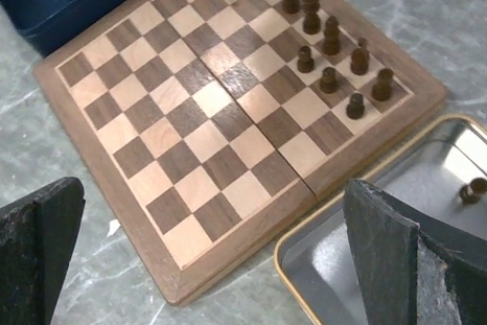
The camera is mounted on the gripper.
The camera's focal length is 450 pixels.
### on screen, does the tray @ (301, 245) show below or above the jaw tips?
below

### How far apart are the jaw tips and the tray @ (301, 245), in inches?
9.1in

